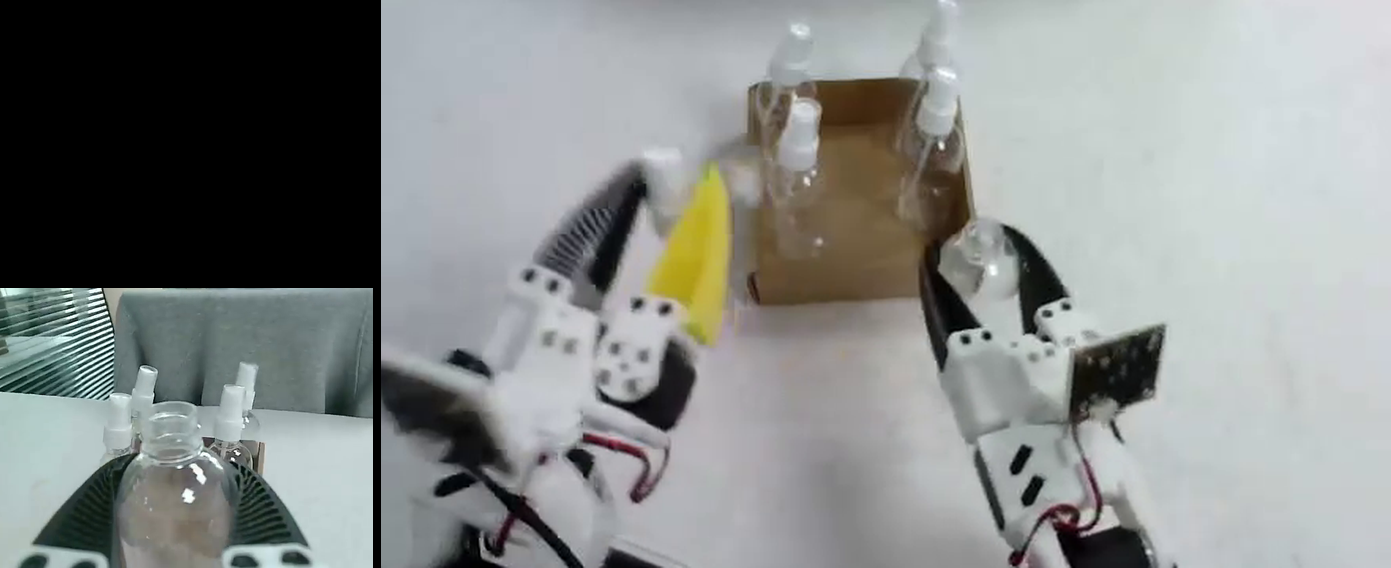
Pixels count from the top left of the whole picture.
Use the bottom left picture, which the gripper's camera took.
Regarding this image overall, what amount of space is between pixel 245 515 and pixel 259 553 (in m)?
0.02

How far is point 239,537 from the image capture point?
0.282ft

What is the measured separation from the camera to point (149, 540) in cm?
10.8

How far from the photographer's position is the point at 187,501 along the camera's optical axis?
0.11 metres

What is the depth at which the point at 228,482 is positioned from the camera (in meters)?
0.11

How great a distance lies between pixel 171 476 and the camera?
0.350 ft

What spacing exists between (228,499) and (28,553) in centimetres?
6.3

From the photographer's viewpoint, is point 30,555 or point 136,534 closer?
point 30,555

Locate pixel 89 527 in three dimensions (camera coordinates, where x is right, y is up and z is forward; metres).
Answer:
(-0.028, -0.028, 0.088)

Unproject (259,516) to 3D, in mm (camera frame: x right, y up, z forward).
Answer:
(22, -26, 91)

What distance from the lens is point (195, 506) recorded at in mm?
106

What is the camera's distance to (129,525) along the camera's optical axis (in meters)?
0.11

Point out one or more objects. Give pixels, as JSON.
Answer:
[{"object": "box", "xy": [255, 450]}]

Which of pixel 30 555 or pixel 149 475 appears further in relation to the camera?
pixel 149 475

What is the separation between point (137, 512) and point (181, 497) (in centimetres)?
1.6

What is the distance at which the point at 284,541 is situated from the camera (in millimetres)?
85
